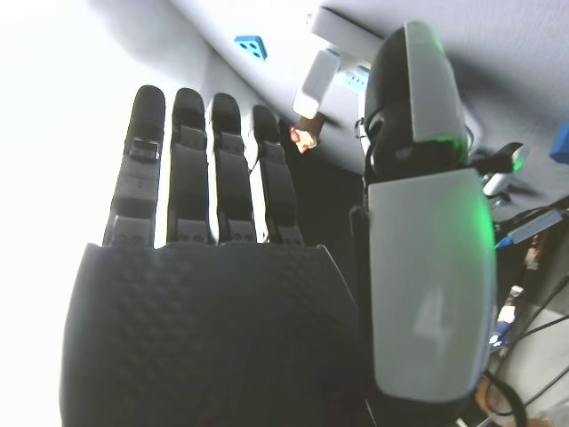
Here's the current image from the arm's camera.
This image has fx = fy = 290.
Question: Camera distance of the spot at pixel column 245, row 15?
Answer: 36.6 cm

Question: I need to know: is the spot at pixel column 196, row 43 over 86 cm from the camera?
Answer: No

Question: How far away does the spot at pixel column 196, row 21 sit from the point where this was shot?
Answer: 44.4 cm

Question: I want the one farther from the camera, the spot at pixel column 344, row 71 or the spot at pixel column 209, row 17.
Answer: The spot at pixel column 209, row 17

Question: Work out how far the spot at pixel column 337, row 91 is from the camera's viewpoint.
Answer: 44.4 cm

Question: Tell me the distance from the viewpoint to the spot at pixel column 530, row 177.
Answer: 43.5 cm

